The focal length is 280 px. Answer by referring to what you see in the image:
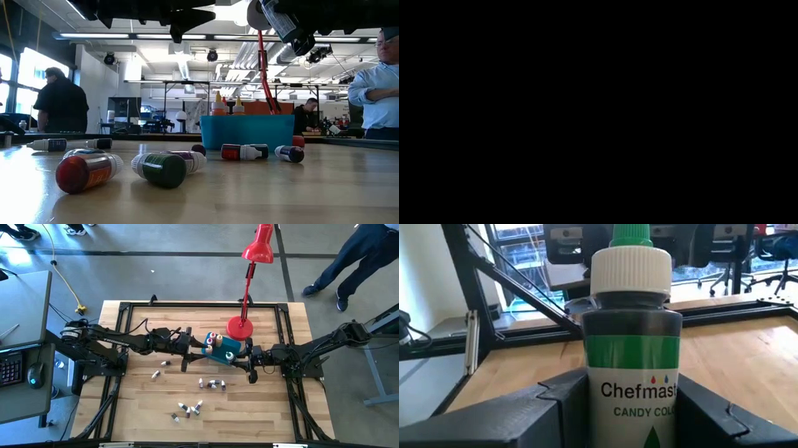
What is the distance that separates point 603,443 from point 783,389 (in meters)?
0.453

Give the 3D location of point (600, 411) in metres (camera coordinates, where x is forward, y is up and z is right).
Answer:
(0.088, -0.023, 0.001)

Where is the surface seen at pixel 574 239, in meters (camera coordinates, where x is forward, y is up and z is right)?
(0.255, 0.088, -0.021)

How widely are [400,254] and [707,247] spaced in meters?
3.700

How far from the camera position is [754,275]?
3138 millimetres

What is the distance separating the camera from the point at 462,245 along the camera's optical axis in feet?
1.960

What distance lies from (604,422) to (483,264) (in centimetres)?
62.1

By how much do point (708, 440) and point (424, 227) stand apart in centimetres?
386.5

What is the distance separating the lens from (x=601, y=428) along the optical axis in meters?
0.088

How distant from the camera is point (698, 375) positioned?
49.7cm

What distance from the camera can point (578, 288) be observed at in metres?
0.993

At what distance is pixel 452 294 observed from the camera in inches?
137.98

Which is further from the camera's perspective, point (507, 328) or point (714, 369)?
point (507, 328)

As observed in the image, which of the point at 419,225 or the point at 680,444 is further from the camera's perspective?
the point at 419,225

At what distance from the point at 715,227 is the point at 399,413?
83.87 inches

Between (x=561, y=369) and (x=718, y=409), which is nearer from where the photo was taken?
(x=718, y=409)

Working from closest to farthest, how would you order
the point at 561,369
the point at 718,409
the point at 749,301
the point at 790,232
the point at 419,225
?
the point at 718,409
the point at 561,369
the point at 749,301
the point at 790,232
the point at 419,225

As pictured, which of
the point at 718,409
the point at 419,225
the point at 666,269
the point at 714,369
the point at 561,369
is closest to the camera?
the point at 718,409

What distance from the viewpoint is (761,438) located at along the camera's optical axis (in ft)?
0.185

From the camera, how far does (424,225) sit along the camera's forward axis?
3.142 metres

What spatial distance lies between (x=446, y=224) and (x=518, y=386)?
36.4 centimetres

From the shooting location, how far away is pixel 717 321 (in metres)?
0.675

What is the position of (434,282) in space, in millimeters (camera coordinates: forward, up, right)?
(3424, 645, -1986)
